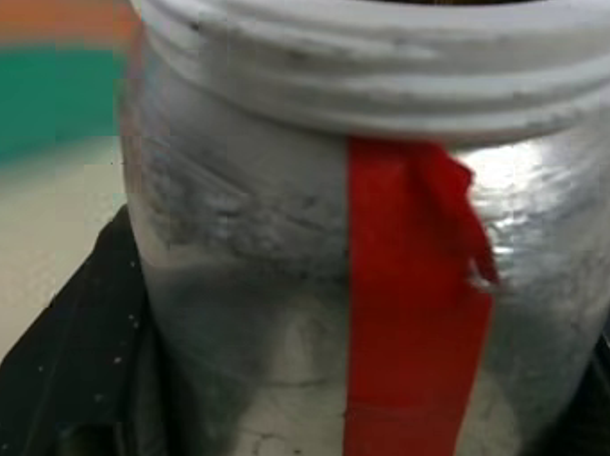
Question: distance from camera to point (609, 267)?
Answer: 5.9 cm

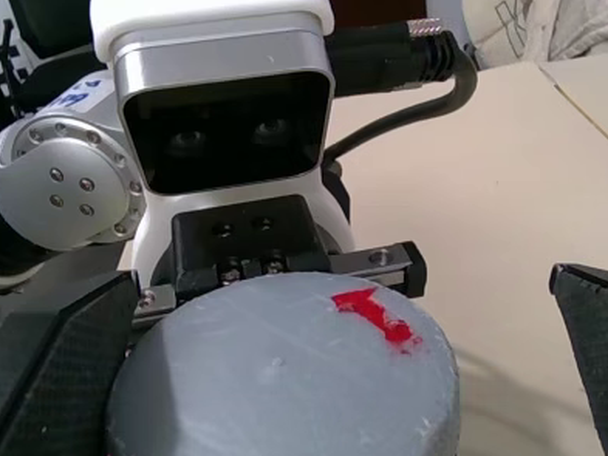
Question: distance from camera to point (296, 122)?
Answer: 13.7 cm

